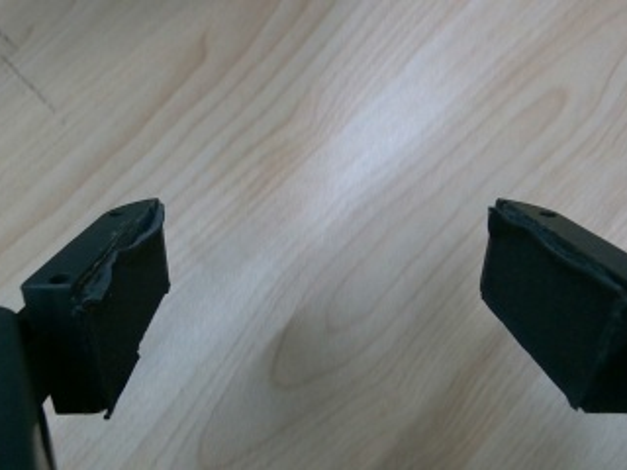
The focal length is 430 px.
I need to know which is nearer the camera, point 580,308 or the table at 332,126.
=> point 580,308
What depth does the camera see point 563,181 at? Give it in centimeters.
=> 12.6
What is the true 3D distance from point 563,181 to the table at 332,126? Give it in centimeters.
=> 7.4
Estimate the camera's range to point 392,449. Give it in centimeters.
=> 10.8
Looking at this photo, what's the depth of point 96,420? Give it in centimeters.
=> 12.6
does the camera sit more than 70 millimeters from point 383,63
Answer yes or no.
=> yes
